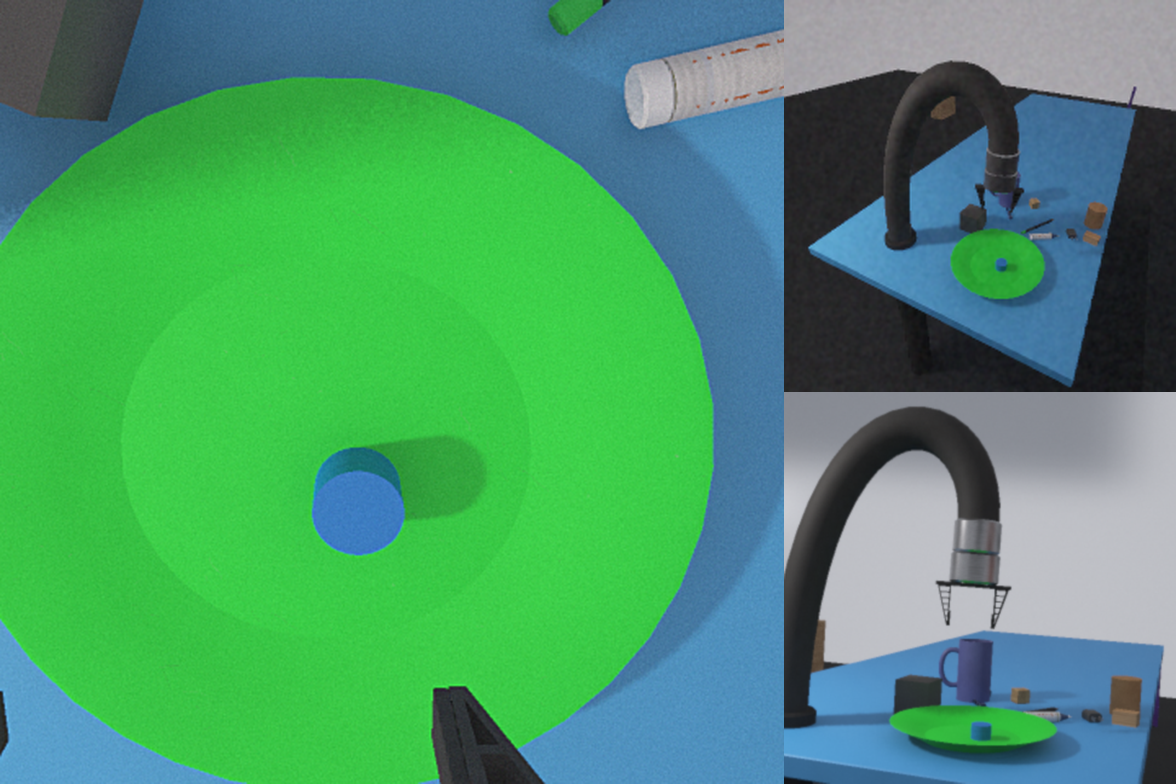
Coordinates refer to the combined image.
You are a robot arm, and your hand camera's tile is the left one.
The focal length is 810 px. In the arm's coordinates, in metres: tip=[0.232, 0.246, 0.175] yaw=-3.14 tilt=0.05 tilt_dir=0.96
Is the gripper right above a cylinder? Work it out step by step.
Cylinder: at (358, 502)
Spot straight below the gripper: (291, 390)
Gap right in the image ≈ 0.022 m
Gap up in the image ≈ -0.031 m
Image right, in the arm's axes = (cos(yaw), sin(yaw)) = (cos(-3.14), sin(-3.14)) = (-1.000, -0.002)
Image up, in the arm's axes = (-sin(yaw), cos(yaw)) = (0.002, -1.000)
Move = gap right × image right + gap up × image up = 0.022 × (-1.000, -0.002) + (-0.031) × (0.002, -1.000) = (-0.022, 0.031) m
Goal = tip + move = (0.232, 0.246) + (-0.022, 0.031) = (0.210, 0.277) m
Distance to move = √((-0.022)² + 0.031²) = 0.038 m
Lined up (within 0.02 m)? 0.038 ≥ 0.02, so no
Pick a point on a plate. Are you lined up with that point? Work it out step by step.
Plate: at (291, 348)
Spot straight below the gripper: (291, 390)
Gap right in the image ≈ 0.000 m
Gap up in the image ≈ 0.015 m
Image right, in the arm's axes = (cos(yaw), sin(yaw)) = (cos(-3.14), sin(-3.14)) = (-1.000, -0.002)
Image up, in the arm's axes = (-sin(yaw), cos(yaw)) = (0.002, -1.000)
Move = gap right × image right + gap up × image up = 0.000 × (-1.000, -0.002) + 0.015 × (0.002, -1.000) = (0.000, -0.015) m
Goal = tip + move = (0.232, 0.246) + (0.000, -0.015) = (0.232, 0.231) m
Distance to move = √(0.000² + (-0.015)²) = 0.015 m
Lined up (within 0.02 m)? 0.015 < 0.02, so yes
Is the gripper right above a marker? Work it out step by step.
Marker: at (769, 66)
Spot straight below the gripper: (291, 390)
Gap right in the image ≈ 0.135 m
Gap up in the image ≈ 0.098 m
Image right, in the arm's axes = (cos(yaw), sin(yaw)) = (cos(-3.14), sin(-3.14)) = (-1.000, -0.002)
Image up, in the arm's axes = (-sin(yaw), cos(yaw)) = (0.002, -1.000)
Move = gap right × image right + gap up × image up = 0.135 × (-1.000, -0.002) + 0.098 × (0.002, -1.000) = (-0.135, -0.098) m
Goal = tip + move = (0.232, 0.246) + (-0.135, -0.098) = (0.097, 0.148) m
Distance to move = √((-0.135)² + (-0.098)²) = 0.167 m
Lined up (within 0.02 m)? 0.167 ≥ 0.02, so no
